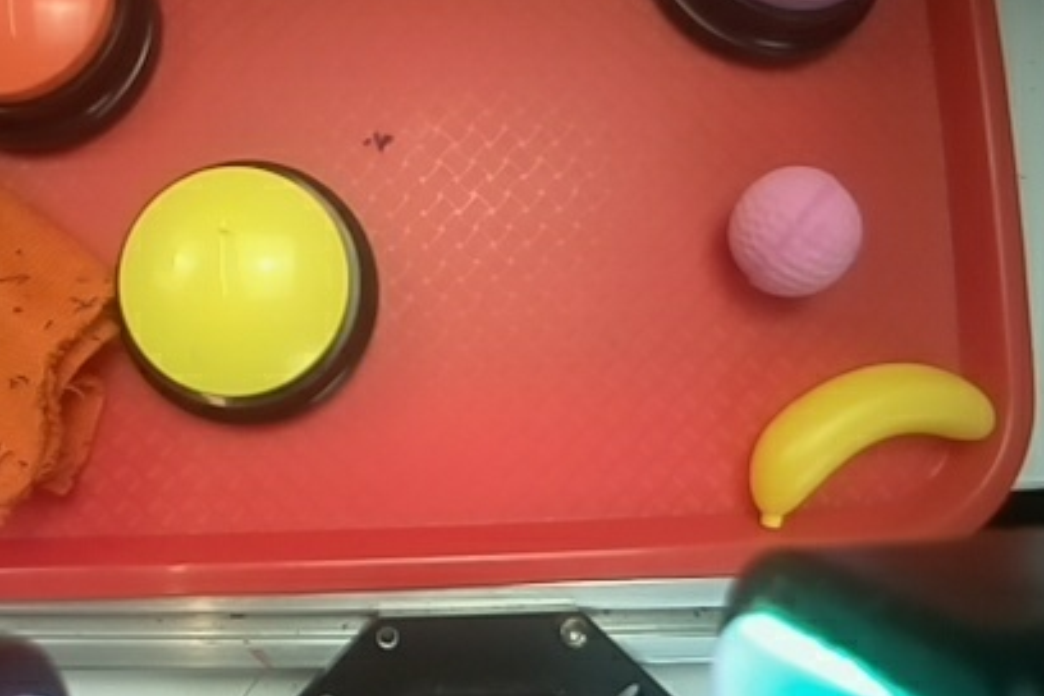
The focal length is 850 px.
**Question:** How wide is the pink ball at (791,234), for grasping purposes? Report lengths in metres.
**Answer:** roughly 0.041 meters

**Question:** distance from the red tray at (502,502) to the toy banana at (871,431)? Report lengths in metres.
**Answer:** roughly 0.127 meters

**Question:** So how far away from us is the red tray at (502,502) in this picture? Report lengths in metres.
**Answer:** 0.297 meters.

